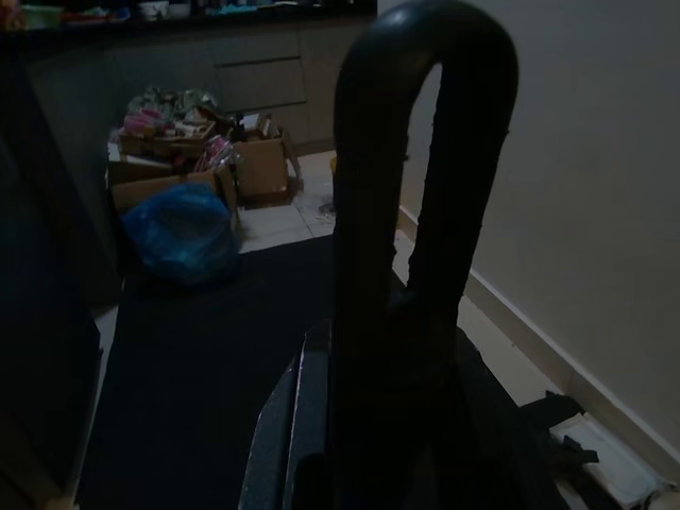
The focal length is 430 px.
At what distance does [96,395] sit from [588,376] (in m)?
1.198

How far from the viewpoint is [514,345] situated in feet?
3.804

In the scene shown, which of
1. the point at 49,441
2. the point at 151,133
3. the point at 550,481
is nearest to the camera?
the point at 550,481

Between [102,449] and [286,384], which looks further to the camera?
[102,449]

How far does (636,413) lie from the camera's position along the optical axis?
854 millimetres

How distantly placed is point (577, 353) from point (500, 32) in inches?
41.94

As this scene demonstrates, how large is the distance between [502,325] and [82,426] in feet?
3.597

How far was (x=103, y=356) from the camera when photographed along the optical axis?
1.242 m

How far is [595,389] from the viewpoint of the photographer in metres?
0.926

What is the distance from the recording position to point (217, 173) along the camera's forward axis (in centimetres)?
158.7

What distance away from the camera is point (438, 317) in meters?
0.074

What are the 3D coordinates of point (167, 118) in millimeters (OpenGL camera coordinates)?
(-682, 517, -1691)

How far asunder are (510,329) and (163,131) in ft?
4.560

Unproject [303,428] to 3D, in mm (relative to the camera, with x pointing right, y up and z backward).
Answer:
(-6, -28, -68)

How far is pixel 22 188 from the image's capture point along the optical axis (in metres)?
1.008

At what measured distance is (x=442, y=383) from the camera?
7.5 cm

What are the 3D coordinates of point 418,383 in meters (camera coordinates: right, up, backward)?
(0.013, -0.023, -0.073)

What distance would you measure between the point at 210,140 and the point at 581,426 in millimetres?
1499

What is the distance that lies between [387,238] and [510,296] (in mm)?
1200

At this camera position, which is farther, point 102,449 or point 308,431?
point 102,449

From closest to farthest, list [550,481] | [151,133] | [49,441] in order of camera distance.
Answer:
[550,481] < [49,441] < [151,133]

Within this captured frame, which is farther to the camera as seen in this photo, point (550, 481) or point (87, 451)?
point (87, 451)

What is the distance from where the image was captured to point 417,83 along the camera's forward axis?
74 millimetres
